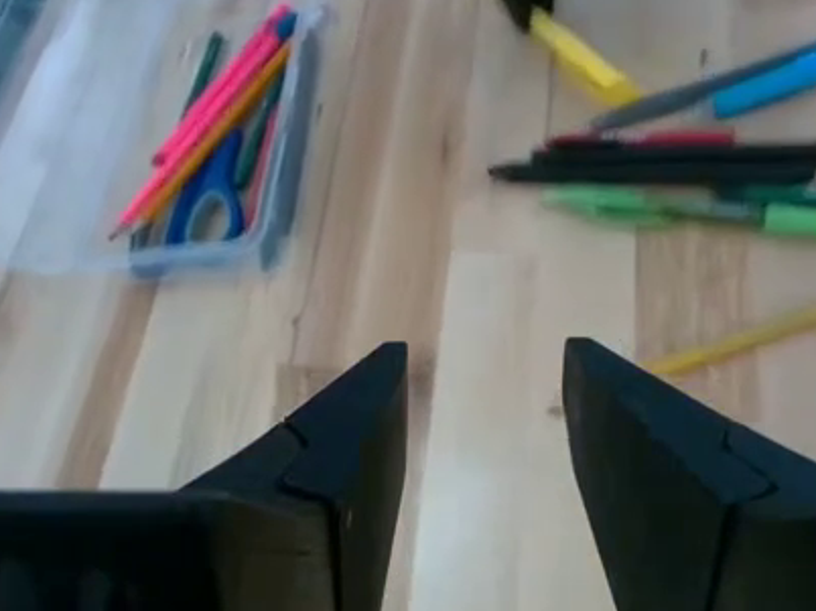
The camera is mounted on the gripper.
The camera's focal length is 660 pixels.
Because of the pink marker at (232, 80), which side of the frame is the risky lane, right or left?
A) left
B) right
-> A)
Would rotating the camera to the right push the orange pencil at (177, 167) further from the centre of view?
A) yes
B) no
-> A)
